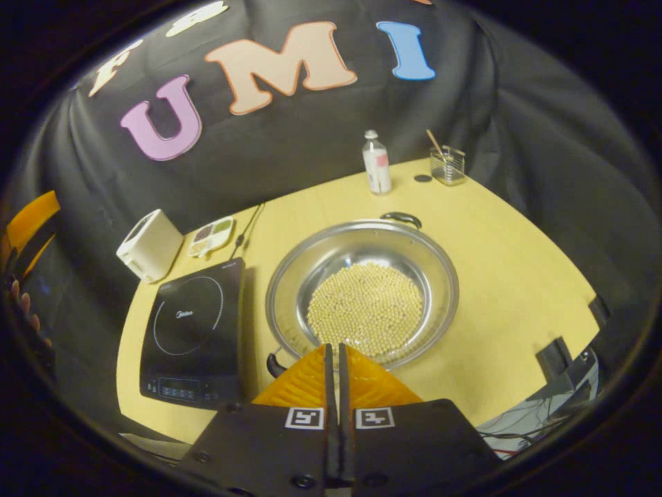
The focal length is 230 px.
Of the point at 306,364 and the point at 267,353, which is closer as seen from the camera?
the point at 306,364

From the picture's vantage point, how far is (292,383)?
91mm

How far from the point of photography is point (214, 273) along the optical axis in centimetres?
42.1

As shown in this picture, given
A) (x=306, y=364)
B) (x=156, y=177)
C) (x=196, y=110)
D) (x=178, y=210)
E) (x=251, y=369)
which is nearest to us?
(x=306, y=364)

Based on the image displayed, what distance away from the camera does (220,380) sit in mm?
240

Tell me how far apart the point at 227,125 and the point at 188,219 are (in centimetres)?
39.8

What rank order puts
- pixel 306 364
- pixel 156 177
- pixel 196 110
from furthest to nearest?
1. pixel 156 177
2. pixel 196 110
3. pixel 306 364

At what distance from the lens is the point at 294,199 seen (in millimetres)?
683

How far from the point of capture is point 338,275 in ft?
1.340

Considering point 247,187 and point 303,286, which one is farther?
point 247,187

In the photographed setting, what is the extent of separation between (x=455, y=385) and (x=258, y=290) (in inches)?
15.96

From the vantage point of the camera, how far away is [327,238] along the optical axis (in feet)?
1.270

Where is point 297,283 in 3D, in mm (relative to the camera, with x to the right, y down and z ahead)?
(-58, 68, 377)

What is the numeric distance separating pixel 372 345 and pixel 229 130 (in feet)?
2.246

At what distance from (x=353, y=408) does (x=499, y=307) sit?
1.096 feet

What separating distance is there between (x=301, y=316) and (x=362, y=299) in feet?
0.355

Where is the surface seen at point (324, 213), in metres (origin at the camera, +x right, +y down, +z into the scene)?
(-0.017, -0.105, 0.579)

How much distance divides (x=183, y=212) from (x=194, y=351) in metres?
0.575

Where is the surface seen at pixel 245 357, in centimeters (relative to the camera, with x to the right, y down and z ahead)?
(-14.9, 21.2, 32.0)

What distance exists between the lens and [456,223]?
1.422 ft

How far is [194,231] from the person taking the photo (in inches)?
27.72

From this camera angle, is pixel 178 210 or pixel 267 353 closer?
pixel 267 353

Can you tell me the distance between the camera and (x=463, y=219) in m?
0.434
